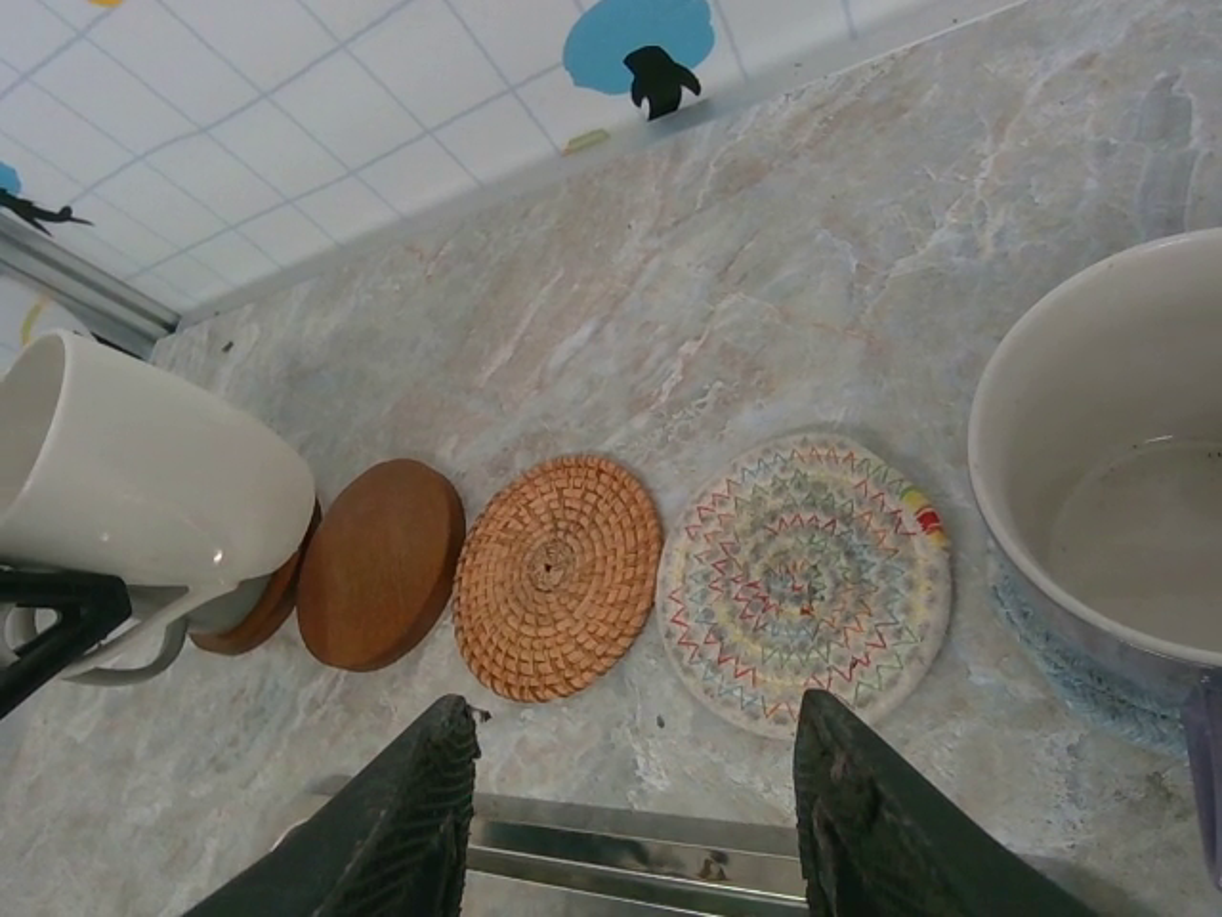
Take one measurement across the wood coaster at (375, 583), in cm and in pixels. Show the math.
Actual size ≈ 10.7 cm
Edges: (353, 669), (406, 460)
Size in pixels = sqrt((406 - 353)^2 + (669 - 460)^2) = 216 px
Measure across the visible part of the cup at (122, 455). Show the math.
Actual size ≈ 11.0 cm
Edges: (56, 331), (202, 604)
Size in pixels = sqrt((202 - 56)^2 + (604 - 331)^2) = 310 px
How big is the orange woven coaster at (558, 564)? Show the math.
Actual size ≈ 10.5 cm
Edges: (557, 459), (557, 696)
Size in pixels = 696 - 459 = 237 px
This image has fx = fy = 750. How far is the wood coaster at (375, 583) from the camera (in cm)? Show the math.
Depth = focal length * actual size / size in pixels = 750 * 10.7 / 216 = 37.2 cm
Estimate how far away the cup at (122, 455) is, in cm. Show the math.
Depth = focal length * actual size / size in pixels = 750 * 11.0 / 310 = 26.6 cm
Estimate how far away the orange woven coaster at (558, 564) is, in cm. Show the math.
Depth = focal length * actual size / size in pixels = 750 * 10.5 / 237 = 33.2 cm
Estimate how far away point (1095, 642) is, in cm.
15.3
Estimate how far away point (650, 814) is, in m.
0.257
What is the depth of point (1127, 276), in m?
0.156
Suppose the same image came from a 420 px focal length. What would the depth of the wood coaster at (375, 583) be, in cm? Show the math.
Depth = focal length * actual size / size in pixels = 420 * 10.7 / 216 = 20.8 cm
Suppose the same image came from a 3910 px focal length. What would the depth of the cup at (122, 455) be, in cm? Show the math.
Depth = focal length * actual size / size in pixels = 3910 * 11.0 / 310 = 138.7 cm
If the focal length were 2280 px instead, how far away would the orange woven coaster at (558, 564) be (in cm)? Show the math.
Depth = focal length * actual size / size in pixels = 2280 * 10.5 / 237 = 101.0 cm
